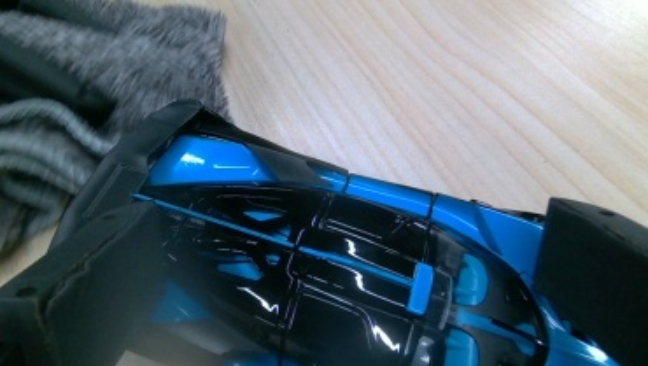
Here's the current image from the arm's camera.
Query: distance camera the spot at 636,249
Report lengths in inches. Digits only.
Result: 2.6
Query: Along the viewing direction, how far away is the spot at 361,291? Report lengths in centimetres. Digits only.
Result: 8.5
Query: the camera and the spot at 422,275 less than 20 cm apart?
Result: Yes
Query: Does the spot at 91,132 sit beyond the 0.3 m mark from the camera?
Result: No
